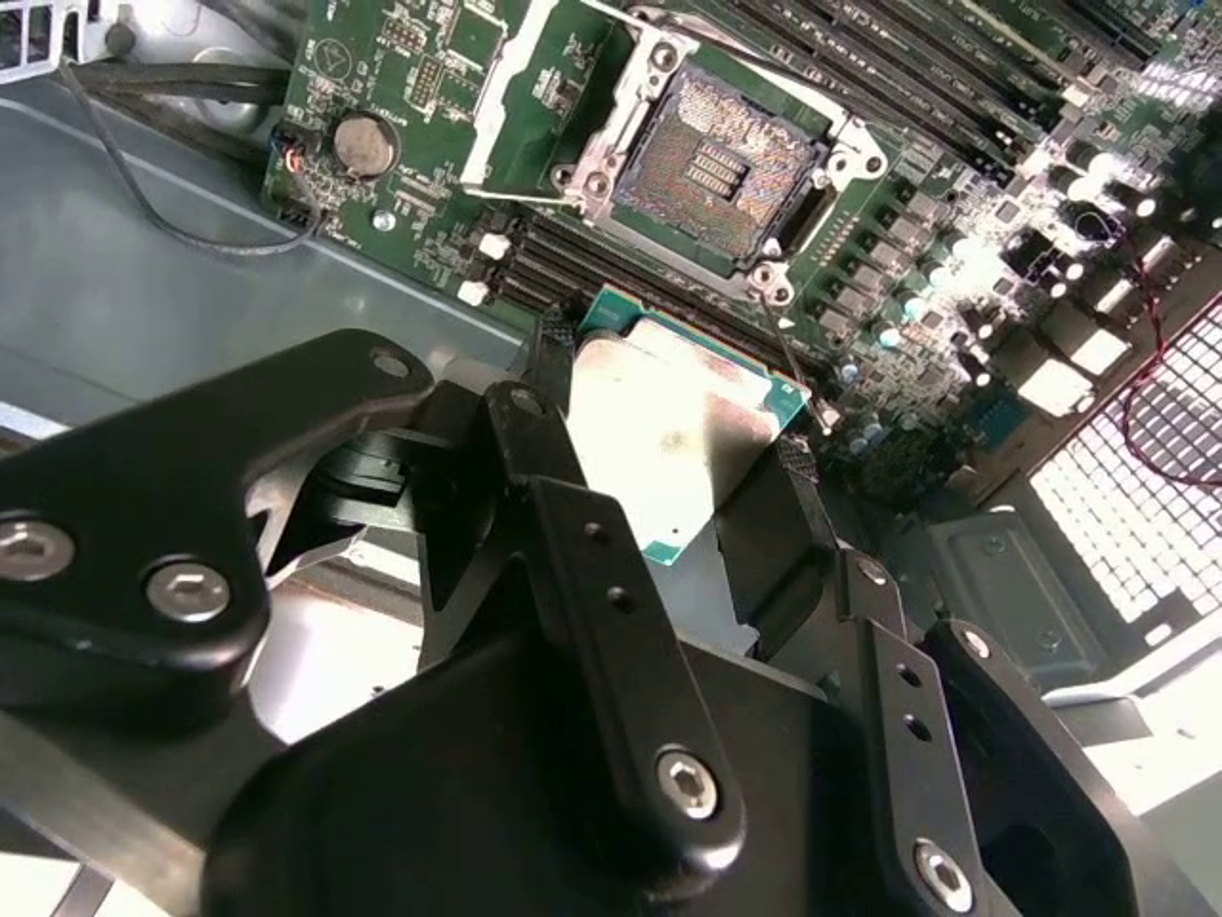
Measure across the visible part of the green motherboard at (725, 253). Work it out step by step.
Physical size ≈ 30.2 cm
Edge pixels: (363, 253), (1194, 253)
Size in pixels = 1194 − 363 = 831 px
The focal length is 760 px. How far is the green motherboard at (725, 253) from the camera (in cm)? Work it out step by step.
Depth = focal length × physical size / size in pixels = 760 × 30.2 / 831 = 27.6 cm
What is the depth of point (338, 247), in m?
0.288
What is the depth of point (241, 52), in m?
0.264
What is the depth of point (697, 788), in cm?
6.4
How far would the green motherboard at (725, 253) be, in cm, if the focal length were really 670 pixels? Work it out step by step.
Depth = focal length × physical size / size in pixels = 670 × 30.2 / 831 = 24.3 cm
